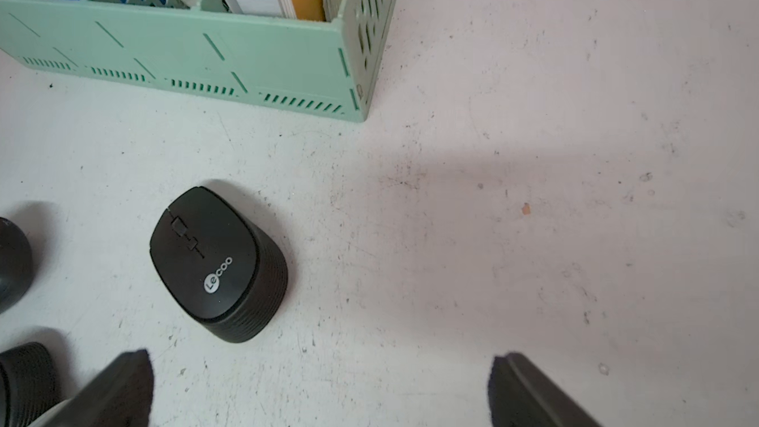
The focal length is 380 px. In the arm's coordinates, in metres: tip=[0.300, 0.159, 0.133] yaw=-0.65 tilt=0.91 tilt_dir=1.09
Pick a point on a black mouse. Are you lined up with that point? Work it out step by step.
Black mouse: at (219, 262)
Spot straight below the gripper: (377, 360)
Error right in the picture ≈ -0.083 m
Error up in the picture ≈ 0.045 m
Picture right, in the arm's axes = (cos(yaw), sin(yaw)) = (cos(-0.65), sin(-0.65)) = (0.796, -0.605)
Picture up, in the arm's axes = (-sin(yaw), cos(yaw)) = (0.605, 0.796)
Move = error right × picture right + error up × picture up = -0.083 × (0.796, -0.605) + 0.045 × (0.605, 0.796) = (-0.039, 0.086) m
Target = tip + move = (0.300, 0.159) + (-0.039, 0.086) = (0.261, 0.245) m
Length of the move = √((-0.039)² + 0.086²) = 0.094 m
Lined up (within 0.02 m)? 0.094 ≥ 0.02, so no
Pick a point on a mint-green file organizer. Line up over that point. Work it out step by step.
Mint-green file organizer: at (302, 66)
Spot straight below the gripper: (377, 360)
Error right in the picture ≈ -0.031 m
Error up in the picture ≈ 0.140 m
Picture right, in the arm's axes = (cos(yaw), sin(yaw)) = (cos(-0.65), sin(-0.65)) = (0.796, -0.605)
Picture up, in the arm's axes = (-sin(yaw), cos(yaw)) = (0.605, 0.796)
Move = error right × picture right + error up × picture up = -0.031 × (0.796, -0.605) + 0.140 × (0.605, 0.796) = (0.060, 0.130) m
Target = tip + move = (0.300, 0.159) + (0.060, 0.130) = (0.360, 0.289) m
Length of the move = √(0.060² + 0.130²) = 0.143 m
Lined up already (within 0.02 m)? 0.143 ≥ 0.02, so no
